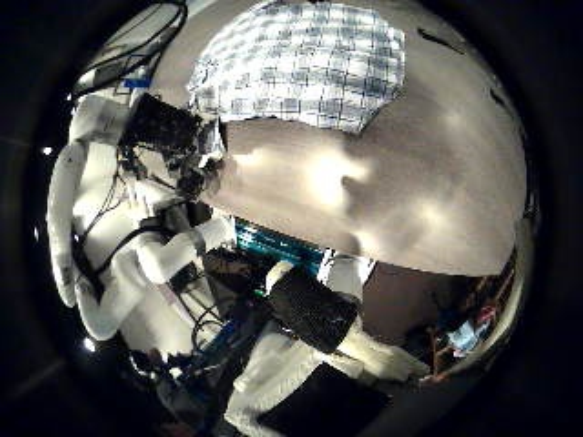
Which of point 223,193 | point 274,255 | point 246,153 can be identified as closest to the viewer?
point 246,153

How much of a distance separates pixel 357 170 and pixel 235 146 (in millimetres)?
261

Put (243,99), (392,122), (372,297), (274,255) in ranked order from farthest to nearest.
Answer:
(372,297)
(274,255)
(243,99)
(392,122)

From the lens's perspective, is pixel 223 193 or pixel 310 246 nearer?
pixel 223 193

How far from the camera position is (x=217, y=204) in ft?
1.218

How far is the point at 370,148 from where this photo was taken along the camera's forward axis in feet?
0.607

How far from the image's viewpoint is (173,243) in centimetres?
32.4

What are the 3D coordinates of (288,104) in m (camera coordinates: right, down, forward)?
(0.003, -0.182, 0.188)

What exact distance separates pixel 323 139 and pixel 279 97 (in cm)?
10.6

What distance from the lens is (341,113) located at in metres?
0.166

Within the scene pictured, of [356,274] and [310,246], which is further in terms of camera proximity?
[310,246]

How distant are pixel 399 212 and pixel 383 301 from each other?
141.0 centimetres

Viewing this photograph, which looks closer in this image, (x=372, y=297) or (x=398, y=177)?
(x=398, y=177)

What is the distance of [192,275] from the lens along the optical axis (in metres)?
1.495

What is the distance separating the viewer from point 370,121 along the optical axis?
0.556 feet

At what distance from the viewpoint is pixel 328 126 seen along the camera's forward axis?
0.188 metres

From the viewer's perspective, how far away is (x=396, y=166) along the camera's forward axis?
0.176 m

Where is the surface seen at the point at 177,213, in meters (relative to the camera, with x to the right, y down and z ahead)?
(-1.144, -0.011, 1.203)

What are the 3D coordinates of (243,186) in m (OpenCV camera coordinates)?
(-0.103, -0.067, 0.311)

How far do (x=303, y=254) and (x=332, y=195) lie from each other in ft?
0.773

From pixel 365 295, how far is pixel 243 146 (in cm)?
150.6

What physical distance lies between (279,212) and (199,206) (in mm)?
1812

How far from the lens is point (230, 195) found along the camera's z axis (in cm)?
33.8
